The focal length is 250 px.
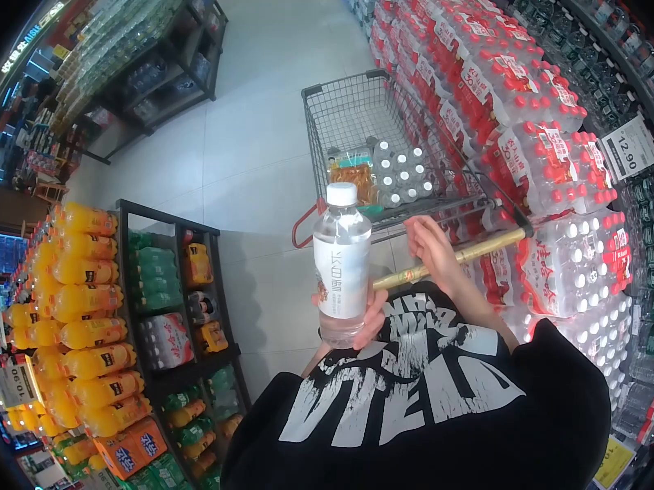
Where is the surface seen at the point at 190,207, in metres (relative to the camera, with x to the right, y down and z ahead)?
(-1.008, -0.284, 1.658)

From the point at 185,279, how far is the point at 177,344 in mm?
358

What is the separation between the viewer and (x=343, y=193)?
0.787 ft

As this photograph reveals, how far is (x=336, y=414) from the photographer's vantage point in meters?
0.219

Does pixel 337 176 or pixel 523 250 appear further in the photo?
pixel 337 176

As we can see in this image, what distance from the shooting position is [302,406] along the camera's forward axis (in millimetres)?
255

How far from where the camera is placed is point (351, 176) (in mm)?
943

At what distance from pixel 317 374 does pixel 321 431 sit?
0.377 feet

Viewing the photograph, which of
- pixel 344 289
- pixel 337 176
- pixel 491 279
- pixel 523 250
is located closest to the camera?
pixel 344 289

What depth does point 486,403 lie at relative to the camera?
16.4 cm

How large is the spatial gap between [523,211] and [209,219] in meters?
1.749

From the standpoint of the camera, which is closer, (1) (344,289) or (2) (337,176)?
(1) (344,289)

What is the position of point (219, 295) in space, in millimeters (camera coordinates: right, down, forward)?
(-664, 308, 1443)

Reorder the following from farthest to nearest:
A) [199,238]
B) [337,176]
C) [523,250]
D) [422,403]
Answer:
[199,238] > [337,176] > [523,250] > [422,403]

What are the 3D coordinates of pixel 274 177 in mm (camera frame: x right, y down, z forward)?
(-345, -440, 1583)

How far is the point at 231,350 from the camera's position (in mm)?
1381

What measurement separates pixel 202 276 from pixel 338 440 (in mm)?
1298

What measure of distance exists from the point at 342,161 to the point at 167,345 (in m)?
1.084

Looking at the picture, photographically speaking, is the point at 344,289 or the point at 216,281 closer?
the point at 344,289

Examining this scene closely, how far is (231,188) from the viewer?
163.5 cm

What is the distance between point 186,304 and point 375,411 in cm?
114.1

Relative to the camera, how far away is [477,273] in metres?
0.844

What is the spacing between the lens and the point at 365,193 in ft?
3.099
